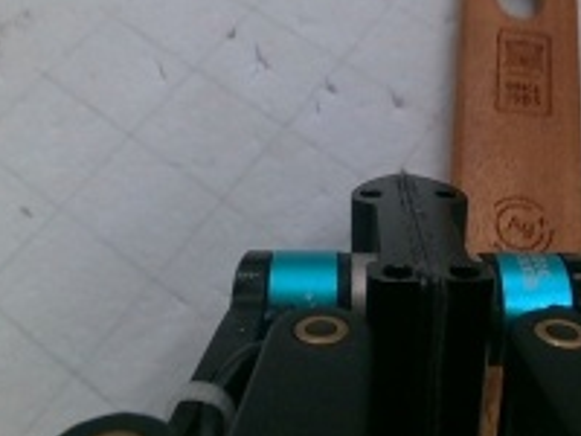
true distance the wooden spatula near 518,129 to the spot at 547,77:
1.4 centimeters
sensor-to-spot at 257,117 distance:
12.9 centimeters
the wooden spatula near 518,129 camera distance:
11.7 centimeters
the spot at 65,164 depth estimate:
12.6 centimeters
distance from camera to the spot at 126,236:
12.0 centimeters
